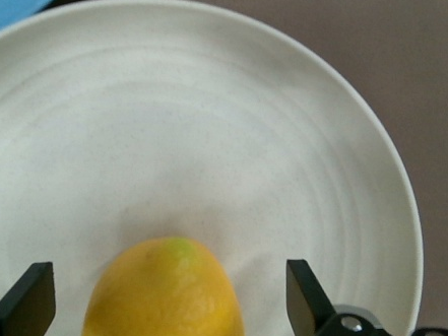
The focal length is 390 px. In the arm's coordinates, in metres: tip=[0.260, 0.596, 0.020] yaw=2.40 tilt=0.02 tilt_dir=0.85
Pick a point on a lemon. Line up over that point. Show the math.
Lemon: pixel (164, 308)
Going straight down, the gripper lands at: (170, 267)
Gap right in the picture ≈ -0.001 m
Gap up in the picture ≈ 0.001 m
Picture right, in the arm's axes = (cos(yaw), sin(yaw)) = (cos(2.40), sin(2.40)) = (-0.737, 0.675)
Picture up, in the arm's axes = (-sin(yaw), cos(yaw)) = (-0.675, -0.737)
Move = gap right × picture right + gap up × picture up = -0.001 × (-0.737, 0.675) + 0.001 × (-0.675, -0.737) = (0.000, -0.001) m
Goal = tip + move = (0.260, 0.596) + (0.000, -0.001) = (0.260, 0.595) m
Distance to move = √(0.000² + (-0.001)²) = 0.001 m
Lined up before the move (within 0.02 m)? 0.001 < 0.02, so yes
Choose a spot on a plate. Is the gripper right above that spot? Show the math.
Plate: pixel (107, 125)
Going straight down, the gripper lands at: (170, 267)
Gap right in the picture ≈ -0.027 m
Gap up in the picture ≈ 0.058 m
Picture right, in the arm's axes = (cos(yaw), sin(yaw)) = (cos(2.40), sin(2.40)) = (-0.737, 0.675)
Picture up, in the arm's axes = (-sin(yaw), cos(yaw)) = (-0.675, -0.737)
Move = gap right × picture right + gap up × picture up = -0.027 × (-0.737, 0.675) + 0.058 × (-0.675, -0.737) = (-0.019, -0.061) m
Goal = tip + move = (0.260, 0.596) + (-0.019, -0.061) = (0.241, 0.535) m
Distance to move = √((-0.019)² + (-0.061)²) = 0.064 m
Lined up (within 0.02 m)? 0.064 ≥ 0.02, so no
